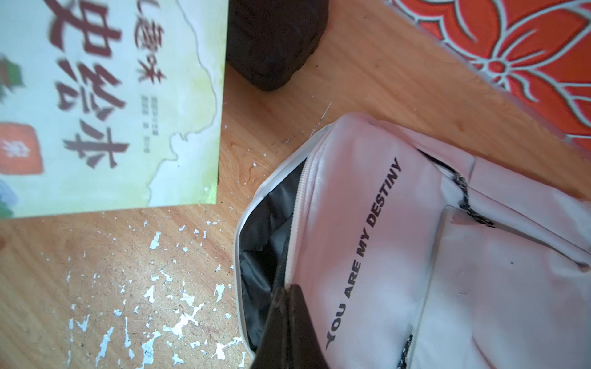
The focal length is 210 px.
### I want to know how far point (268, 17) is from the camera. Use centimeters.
~24.3 cm

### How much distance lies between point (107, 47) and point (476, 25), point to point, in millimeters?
~457 mm

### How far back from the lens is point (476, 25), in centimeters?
~31.3 cm

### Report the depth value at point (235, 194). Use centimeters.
~26.9 cm

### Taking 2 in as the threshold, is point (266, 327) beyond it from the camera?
yes

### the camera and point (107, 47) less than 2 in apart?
no

